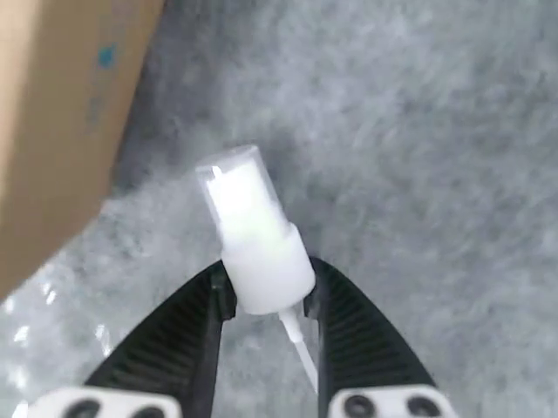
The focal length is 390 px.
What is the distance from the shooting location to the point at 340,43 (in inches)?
4.09

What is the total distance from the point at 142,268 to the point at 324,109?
0.07 m

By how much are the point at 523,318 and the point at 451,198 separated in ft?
0.17

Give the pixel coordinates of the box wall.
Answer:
(61, 114)

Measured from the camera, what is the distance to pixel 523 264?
0.411ft

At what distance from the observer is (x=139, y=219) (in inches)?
4.67

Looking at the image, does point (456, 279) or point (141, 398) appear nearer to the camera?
point (141, 398)

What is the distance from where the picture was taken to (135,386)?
0.265ft

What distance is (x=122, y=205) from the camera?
0.384ft

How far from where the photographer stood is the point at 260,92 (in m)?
0.11

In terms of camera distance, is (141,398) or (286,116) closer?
(141,398)

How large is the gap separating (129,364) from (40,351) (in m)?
0.07

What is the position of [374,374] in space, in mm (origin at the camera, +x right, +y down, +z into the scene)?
(19, 35, 85)

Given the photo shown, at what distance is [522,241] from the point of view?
0.402 feet

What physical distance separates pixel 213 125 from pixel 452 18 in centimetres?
6.9

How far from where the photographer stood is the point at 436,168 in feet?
0.37

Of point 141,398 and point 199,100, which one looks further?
point 199,100

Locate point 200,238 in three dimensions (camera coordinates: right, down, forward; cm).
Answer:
(-2.7, 0.9, 12.1)
